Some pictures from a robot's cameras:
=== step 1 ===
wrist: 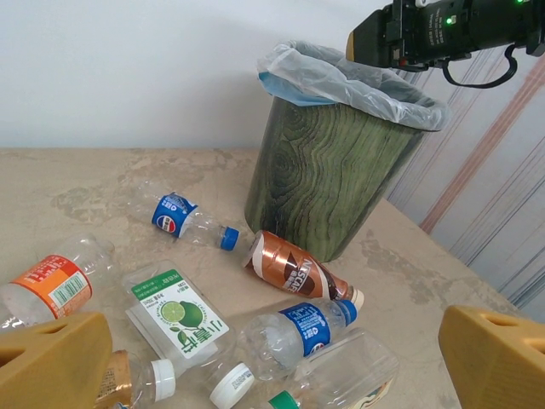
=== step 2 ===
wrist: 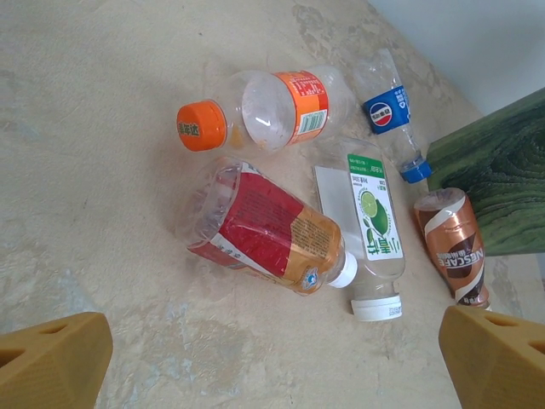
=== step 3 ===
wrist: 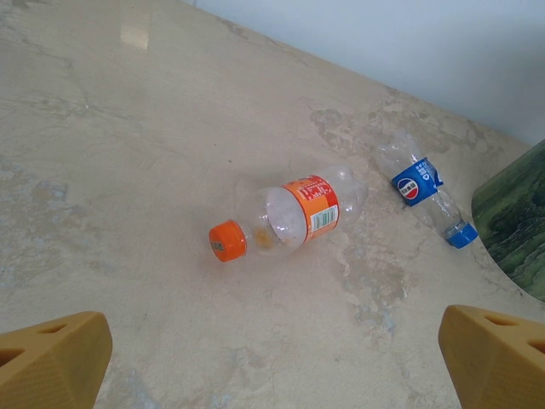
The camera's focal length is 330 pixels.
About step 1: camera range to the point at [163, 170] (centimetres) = 58.3
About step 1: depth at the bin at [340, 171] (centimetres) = 39.8
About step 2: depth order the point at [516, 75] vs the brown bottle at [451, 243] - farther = point at [516, 75]
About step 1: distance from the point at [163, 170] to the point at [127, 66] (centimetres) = 17.9
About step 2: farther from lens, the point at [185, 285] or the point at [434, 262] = point at [434, 262]
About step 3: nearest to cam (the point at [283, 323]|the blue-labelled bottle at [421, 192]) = point at [283, 323]
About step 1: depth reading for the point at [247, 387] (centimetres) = 29.3
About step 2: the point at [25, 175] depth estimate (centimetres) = 17.5
